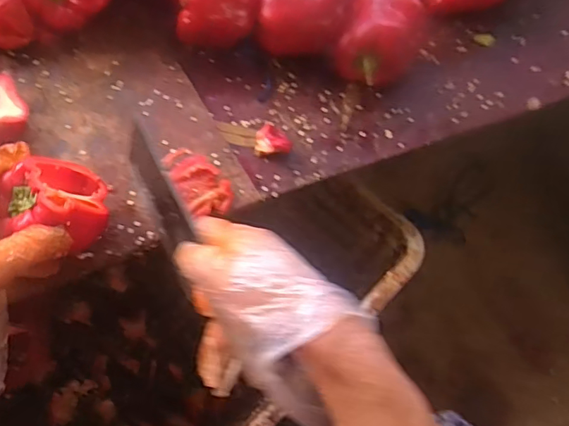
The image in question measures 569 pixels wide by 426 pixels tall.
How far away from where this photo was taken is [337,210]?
2.153 feet

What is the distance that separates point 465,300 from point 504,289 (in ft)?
0.233

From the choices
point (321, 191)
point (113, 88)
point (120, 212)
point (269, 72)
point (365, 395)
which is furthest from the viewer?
point (321, 191)

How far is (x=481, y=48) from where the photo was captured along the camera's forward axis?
0.637 meters

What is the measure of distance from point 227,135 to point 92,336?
0.410 metres

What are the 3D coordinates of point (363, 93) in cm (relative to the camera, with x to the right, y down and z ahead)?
(8.0, -13.2, 57.2)

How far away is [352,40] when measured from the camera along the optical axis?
52.8 cm

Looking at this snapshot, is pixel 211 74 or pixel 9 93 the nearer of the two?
pixel 9 93

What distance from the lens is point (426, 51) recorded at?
615mm

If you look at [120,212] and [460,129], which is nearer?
[120,212]

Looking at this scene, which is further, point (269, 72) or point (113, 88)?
point (269, 72)

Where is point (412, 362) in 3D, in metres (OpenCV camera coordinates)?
(0.186, 0.230, 0.816)

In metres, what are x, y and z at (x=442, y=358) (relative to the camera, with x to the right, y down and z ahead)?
(0.230, 0.223, 0.824)

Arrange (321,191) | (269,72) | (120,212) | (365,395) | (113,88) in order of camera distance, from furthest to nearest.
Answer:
(321,191) > (269,72) > (113,88) > (120,212) > (365,395)

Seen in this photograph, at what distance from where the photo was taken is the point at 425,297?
86.2cm

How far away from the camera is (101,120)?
473 millimetres

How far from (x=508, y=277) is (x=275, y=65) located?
0.557m

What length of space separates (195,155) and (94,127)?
0.109m

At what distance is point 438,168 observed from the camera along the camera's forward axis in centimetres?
98.8

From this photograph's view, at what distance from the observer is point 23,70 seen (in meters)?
0.470

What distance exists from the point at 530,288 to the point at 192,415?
56.9 cm

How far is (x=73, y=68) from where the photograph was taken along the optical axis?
490 millimetres

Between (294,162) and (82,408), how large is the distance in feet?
1.505
